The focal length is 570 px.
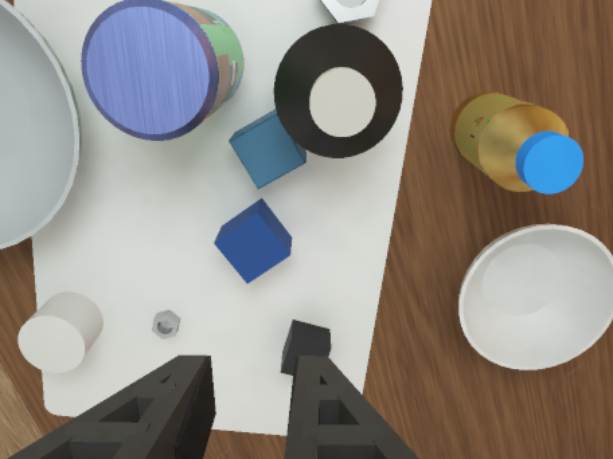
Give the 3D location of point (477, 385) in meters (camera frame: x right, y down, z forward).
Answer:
(0.146, 0.134, 0.479)

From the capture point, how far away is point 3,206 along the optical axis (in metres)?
0.410

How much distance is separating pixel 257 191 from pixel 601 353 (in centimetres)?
31.5

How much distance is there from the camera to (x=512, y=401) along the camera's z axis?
48.4 cm

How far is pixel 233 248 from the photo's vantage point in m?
0.398

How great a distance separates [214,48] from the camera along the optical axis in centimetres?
28.3

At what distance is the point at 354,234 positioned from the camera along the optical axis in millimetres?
435

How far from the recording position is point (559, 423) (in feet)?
1.610

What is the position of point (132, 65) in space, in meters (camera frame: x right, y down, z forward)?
(-0.083, -0.078, 0.279)

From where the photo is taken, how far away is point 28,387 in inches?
18.98

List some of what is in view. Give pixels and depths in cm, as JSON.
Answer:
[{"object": "cube", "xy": [266, 149], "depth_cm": 37.7}, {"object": "can", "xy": [160, 66], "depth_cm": 27.9}, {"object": "block", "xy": [304, 344], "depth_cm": 43.0}, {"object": "bottle", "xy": [338, 90], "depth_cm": 26.2}]

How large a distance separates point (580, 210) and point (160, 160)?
31.2 centimetres

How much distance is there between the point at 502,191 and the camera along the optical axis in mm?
424
